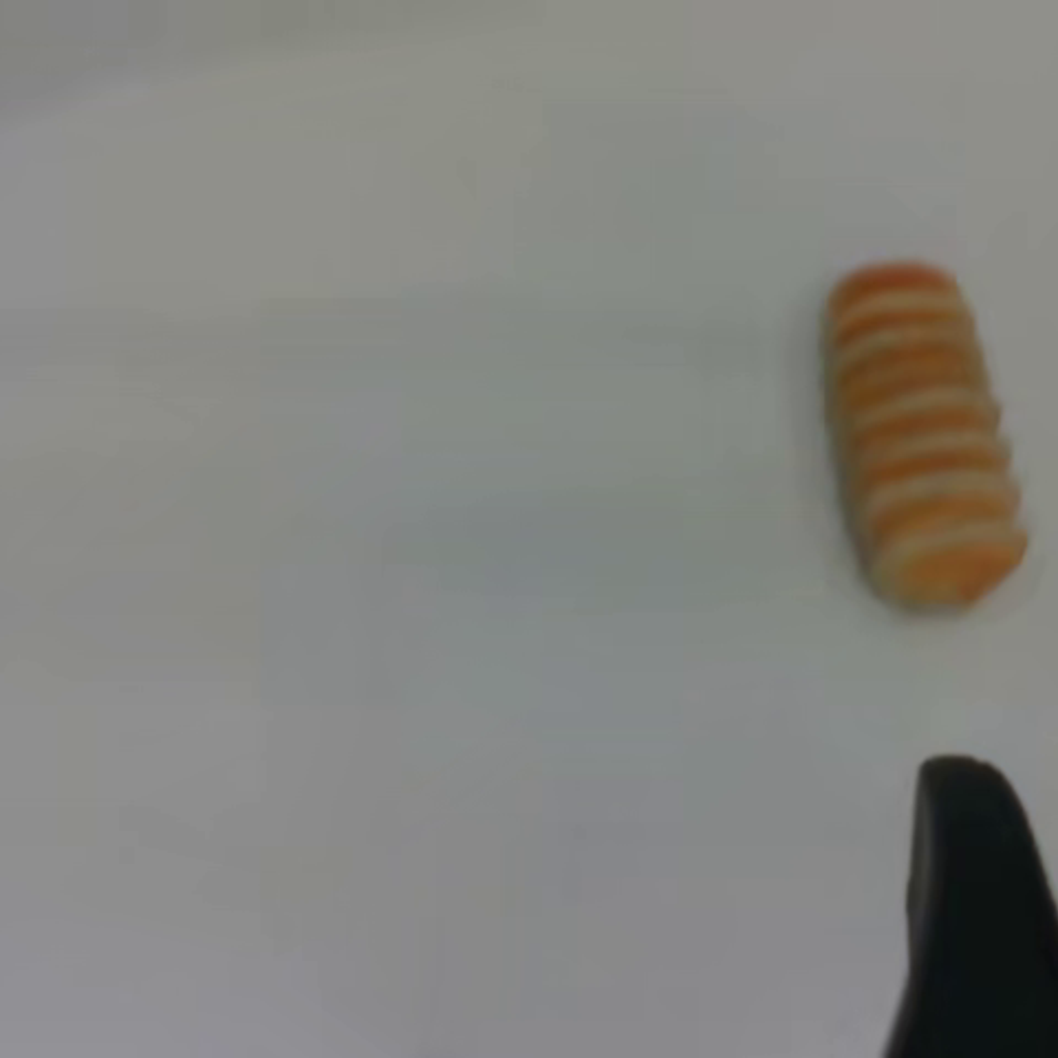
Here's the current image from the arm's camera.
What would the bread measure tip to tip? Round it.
Estimated 6 in.

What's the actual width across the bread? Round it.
Somewhere near 3 in.

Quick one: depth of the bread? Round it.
It's 20 in away.

